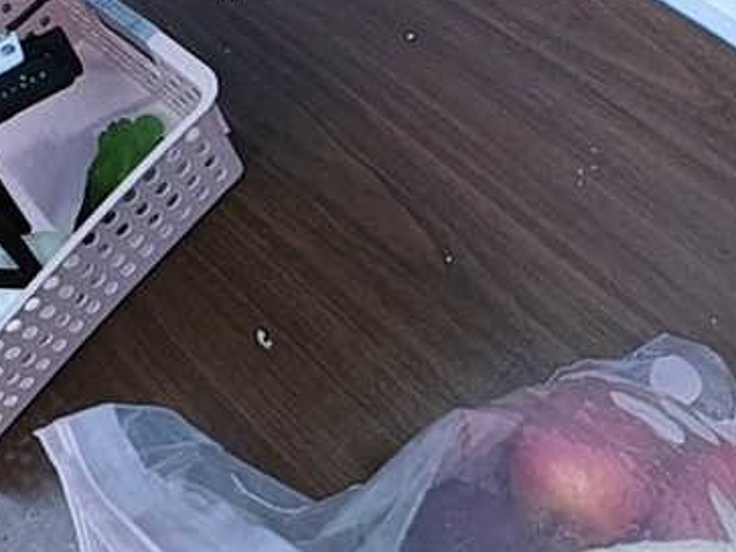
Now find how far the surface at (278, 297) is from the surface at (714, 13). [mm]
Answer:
My estimate is 347 millimetres.
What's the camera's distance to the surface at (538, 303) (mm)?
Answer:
Depth: 355 millimetres.
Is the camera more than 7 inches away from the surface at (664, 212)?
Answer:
Yes
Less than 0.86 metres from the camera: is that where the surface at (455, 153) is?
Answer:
Yes
